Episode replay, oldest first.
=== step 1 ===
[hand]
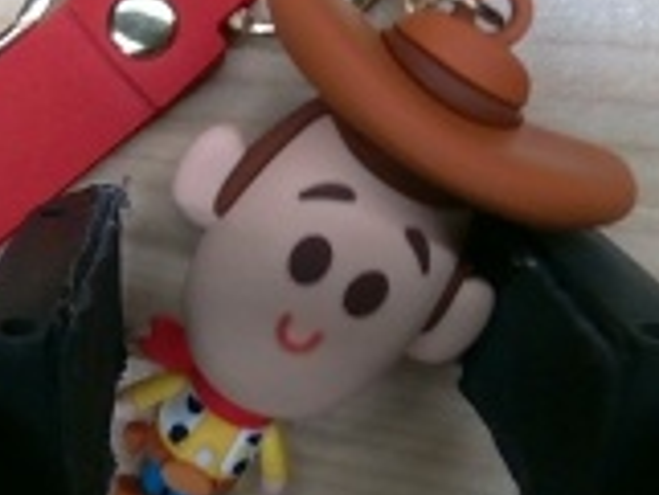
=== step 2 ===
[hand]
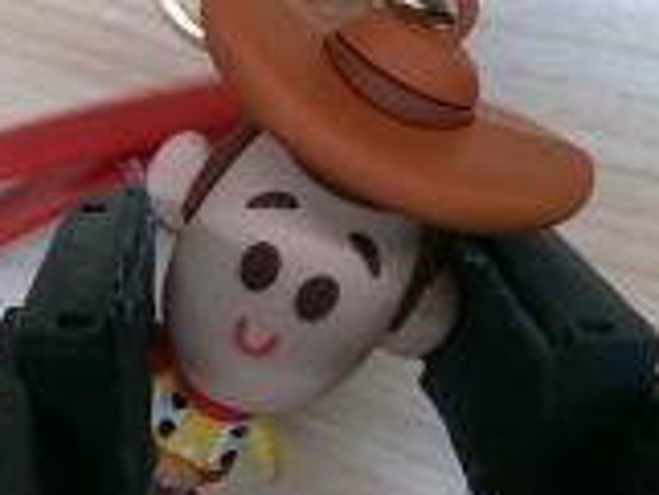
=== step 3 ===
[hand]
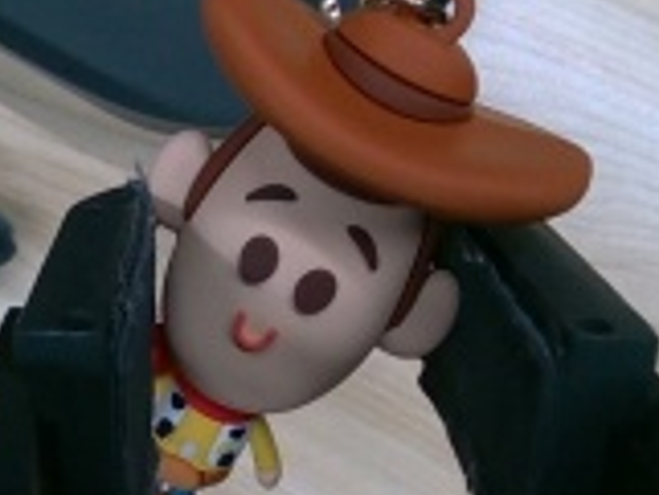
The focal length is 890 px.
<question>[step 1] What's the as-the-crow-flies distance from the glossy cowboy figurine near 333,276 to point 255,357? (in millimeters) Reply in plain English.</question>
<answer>Close to 11 mm.</answer>
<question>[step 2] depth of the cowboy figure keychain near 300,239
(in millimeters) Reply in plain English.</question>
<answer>Around 88 mm.</answer>
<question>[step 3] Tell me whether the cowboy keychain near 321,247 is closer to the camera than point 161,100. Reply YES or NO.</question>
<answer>YES</answer>
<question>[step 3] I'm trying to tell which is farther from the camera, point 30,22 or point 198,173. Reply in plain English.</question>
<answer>Point 30,22.</answer>
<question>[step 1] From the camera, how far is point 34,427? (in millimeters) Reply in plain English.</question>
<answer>67 mm or so.</answer>
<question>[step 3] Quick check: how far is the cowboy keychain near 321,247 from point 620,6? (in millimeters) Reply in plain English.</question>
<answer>I get 235 mm.</answer>
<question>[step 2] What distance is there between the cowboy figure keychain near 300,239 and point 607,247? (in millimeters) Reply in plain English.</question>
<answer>My estimate is 78 mm.</answer>
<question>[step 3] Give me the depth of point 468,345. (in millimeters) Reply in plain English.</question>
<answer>95 mm.</answer>
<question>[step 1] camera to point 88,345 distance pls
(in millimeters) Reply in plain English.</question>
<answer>Estimated at 75 mm.</answer>
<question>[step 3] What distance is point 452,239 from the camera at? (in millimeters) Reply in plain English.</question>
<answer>It's roughly 99 mm from the lens.</answer>
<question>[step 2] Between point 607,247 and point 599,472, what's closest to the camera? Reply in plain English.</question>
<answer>point 599,472</answer>
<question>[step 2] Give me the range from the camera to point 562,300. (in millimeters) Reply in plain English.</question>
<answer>Around 82 mm.</answer>
